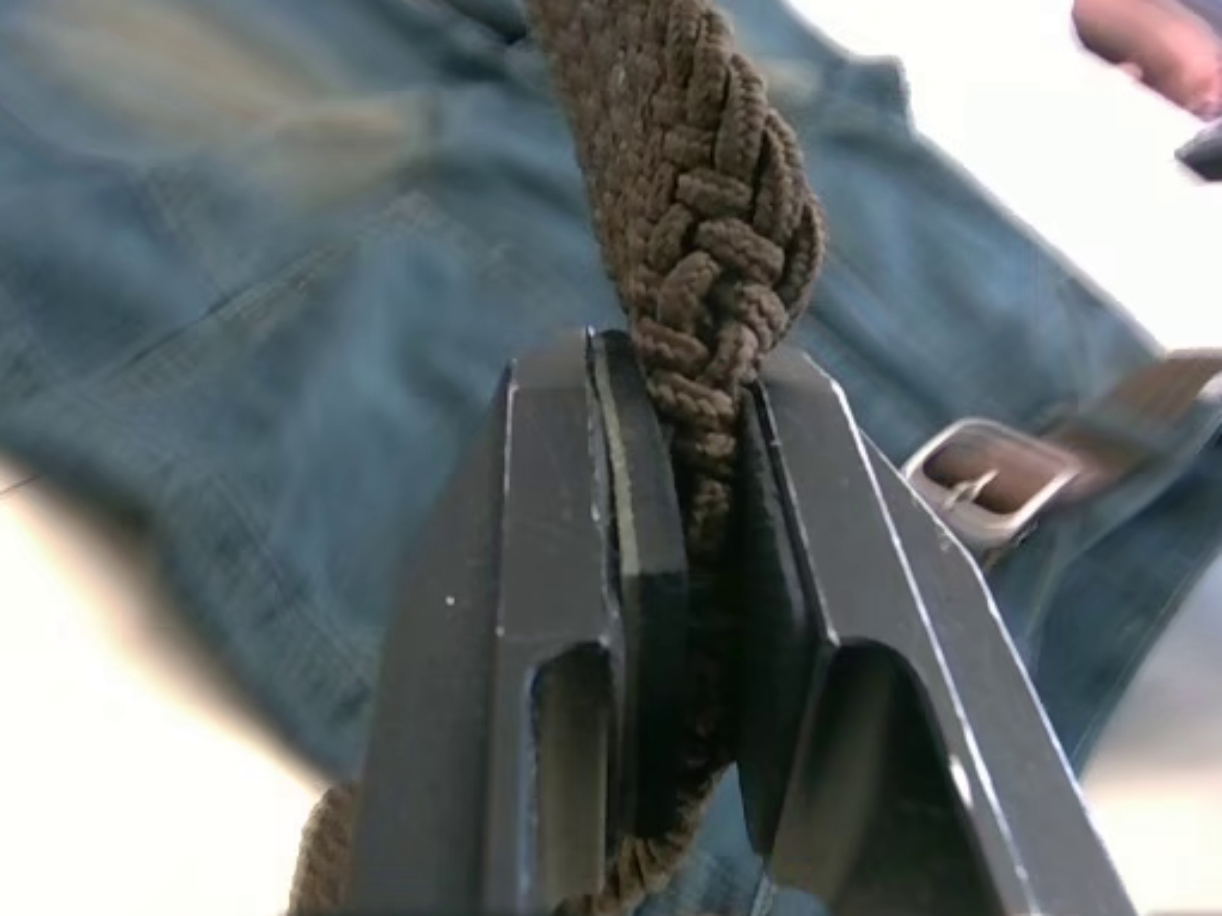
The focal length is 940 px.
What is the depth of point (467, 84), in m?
0.406
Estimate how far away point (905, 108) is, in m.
0.540
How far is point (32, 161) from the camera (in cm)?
28.5
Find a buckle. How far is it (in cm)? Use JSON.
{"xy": [988, 477], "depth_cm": 30.0}
